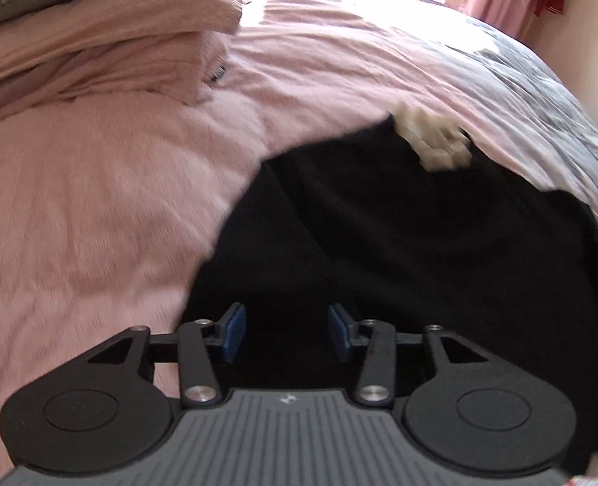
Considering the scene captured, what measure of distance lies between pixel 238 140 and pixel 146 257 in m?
0.142

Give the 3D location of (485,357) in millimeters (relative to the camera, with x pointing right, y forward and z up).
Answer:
(57, 71, -35)

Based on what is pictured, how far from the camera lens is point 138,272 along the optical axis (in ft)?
0.661

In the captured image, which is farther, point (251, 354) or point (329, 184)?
point (329, 184)

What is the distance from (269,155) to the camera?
0.878ft

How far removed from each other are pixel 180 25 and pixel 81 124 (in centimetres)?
17.2

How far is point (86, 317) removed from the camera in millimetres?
181

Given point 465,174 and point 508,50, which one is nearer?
point 465,174

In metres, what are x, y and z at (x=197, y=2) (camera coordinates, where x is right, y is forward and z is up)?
(-0.120, 0.249, 0.290)

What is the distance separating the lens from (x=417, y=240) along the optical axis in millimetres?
237

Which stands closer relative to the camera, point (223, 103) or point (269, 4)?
point (223, 103)

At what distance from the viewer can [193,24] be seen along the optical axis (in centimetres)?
27.1

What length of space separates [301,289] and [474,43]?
31.86 inches

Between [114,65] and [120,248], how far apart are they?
271 mm

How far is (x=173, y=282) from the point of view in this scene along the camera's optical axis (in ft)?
0.663

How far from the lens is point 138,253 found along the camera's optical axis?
0.207m

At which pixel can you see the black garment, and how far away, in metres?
[395,243], 0.232 metres

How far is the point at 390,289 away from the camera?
0.687ft
